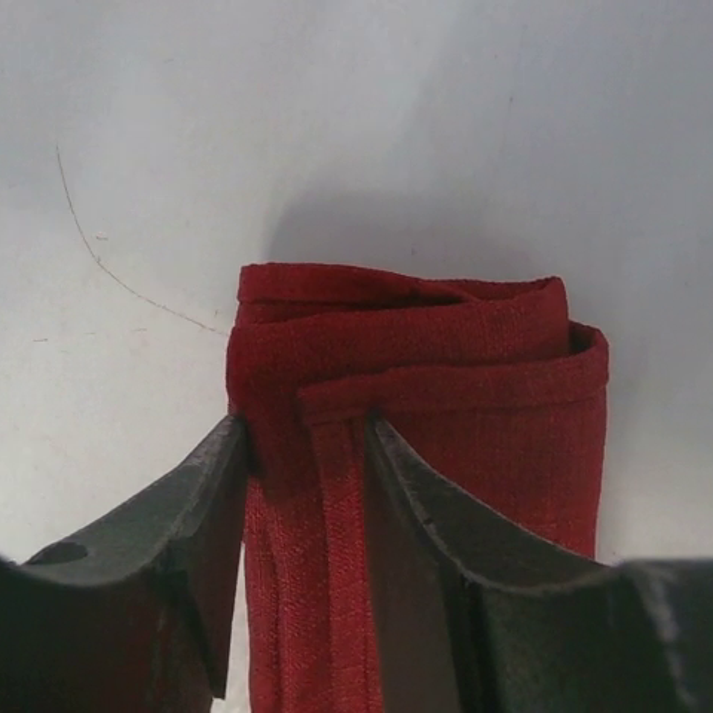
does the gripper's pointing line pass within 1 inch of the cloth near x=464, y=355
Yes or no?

no

